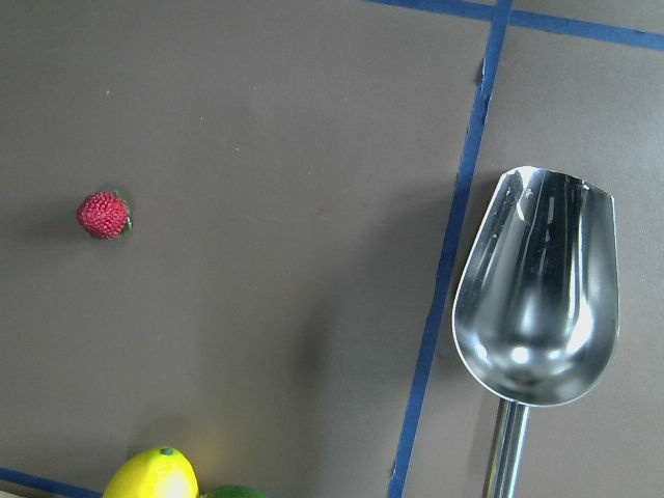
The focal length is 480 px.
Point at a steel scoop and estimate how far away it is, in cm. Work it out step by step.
Pixel: (534, 301)
Edges: (452, 332), (617, 332)
Size in pixels = 617 - 452 = 165 px
True size ~ 10.0 cm
Depth = focal length * true size / size in pixels = 480 * 10.0 / 165 = 29.1 cm
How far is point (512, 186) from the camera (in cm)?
30.7
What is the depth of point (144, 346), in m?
0.352
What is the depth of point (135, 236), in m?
0.346
